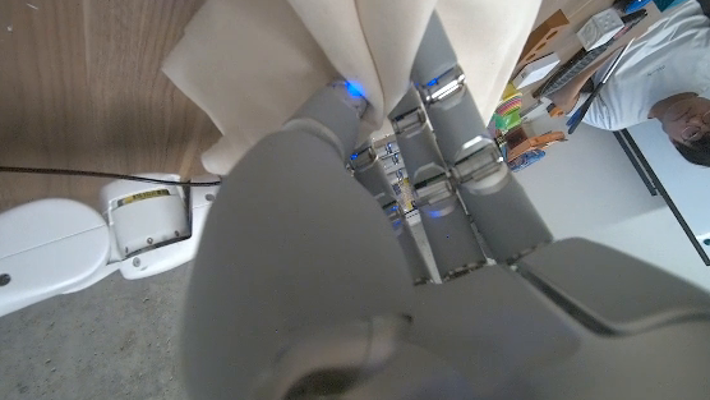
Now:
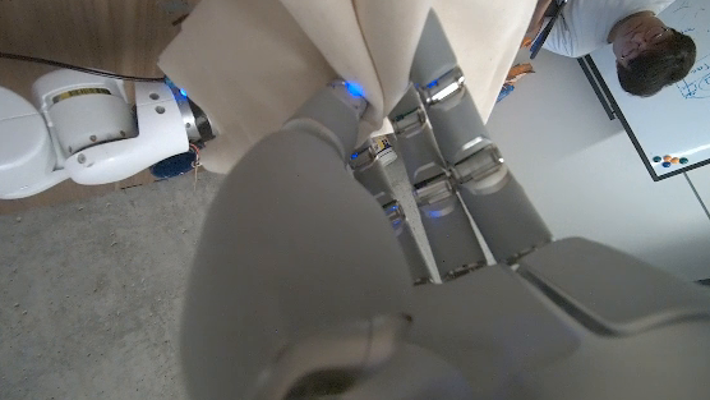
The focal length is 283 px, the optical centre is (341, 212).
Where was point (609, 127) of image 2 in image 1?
[651, 202]
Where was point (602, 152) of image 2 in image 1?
[642, 226]
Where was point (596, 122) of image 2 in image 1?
[636, 195]
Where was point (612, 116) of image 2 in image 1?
[654, 192]
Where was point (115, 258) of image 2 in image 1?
[145, 315]
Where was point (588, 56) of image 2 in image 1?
[624, 131]
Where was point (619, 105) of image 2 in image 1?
[662, 181]
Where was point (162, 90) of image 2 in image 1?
hidden
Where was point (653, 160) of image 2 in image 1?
[703, 242]
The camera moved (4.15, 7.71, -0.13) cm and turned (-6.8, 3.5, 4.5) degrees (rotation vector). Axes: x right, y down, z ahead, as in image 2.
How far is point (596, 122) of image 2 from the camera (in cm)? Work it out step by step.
In image 1: (636, 195)
Lens distortion: small, but non-square pixels can throw off triangulation
Estimated depth: about 170.1 cm
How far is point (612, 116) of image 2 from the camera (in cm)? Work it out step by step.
In image 1: (654, 192)
Lens distortion: small, but non-square pixels can throw off triangulation
Estimated depth: about 151.1 cm
